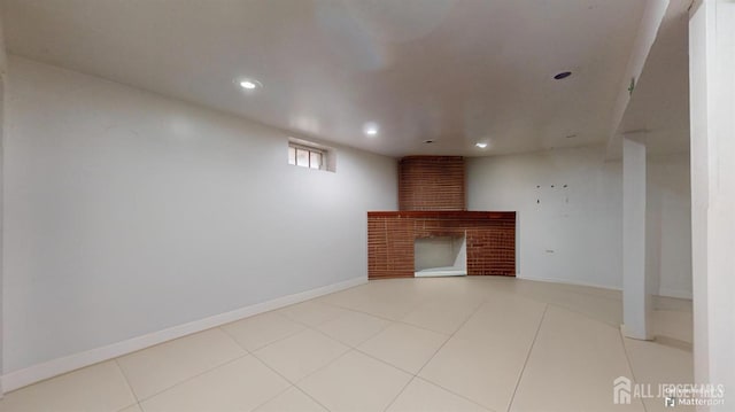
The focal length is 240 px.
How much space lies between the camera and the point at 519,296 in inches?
145

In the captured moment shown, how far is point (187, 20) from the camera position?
1.44 meters

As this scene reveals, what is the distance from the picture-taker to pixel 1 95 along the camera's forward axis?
1.68 m

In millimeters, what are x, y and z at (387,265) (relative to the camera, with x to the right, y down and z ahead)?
(397, 1180, 4777)

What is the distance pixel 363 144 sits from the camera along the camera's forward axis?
4117mm

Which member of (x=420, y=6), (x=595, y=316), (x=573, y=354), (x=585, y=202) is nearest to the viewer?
(x=420, y=6)

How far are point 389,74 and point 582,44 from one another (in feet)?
4.31

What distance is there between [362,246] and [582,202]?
403 centimetres

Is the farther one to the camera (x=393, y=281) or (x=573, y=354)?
(x=393, y=281)

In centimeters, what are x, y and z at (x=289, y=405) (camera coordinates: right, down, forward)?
(-50, 128, 155)

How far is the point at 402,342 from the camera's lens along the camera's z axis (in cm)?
233

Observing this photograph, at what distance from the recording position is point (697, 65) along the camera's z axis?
2.76ft

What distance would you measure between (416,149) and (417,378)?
3.64 meters

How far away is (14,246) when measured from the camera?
5.72 ft

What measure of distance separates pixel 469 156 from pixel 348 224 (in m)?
3.05

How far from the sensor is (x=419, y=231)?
4.88m

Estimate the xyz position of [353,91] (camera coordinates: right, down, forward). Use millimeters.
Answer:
(-135, -1077, 2268)

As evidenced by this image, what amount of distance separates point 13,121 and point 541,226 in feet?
22.0

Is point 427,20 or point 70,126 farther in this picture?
point 70,126

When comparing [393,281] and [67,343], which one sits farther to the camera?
[393,281]

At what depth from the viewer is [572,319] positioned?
112 inches

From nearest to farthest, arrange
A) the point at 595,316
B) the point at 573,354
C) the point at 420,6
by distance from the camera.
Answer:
the point at 420,6, the point at 573,354, the point at 595,316

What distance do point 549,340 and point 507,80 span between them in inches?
98.0
